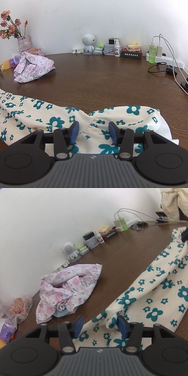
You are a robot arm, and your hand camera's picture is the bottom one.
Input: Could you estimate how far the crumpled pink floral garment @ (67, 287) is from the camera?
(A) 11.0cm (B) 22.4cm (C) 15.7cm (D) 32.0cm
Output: D
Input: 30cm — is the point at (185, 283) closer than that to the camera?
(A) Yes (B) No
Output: A
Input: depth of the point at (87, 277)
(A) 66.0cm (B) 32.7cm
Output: B
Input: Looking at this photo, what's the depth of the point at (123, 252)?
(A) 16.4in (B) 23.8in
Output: A
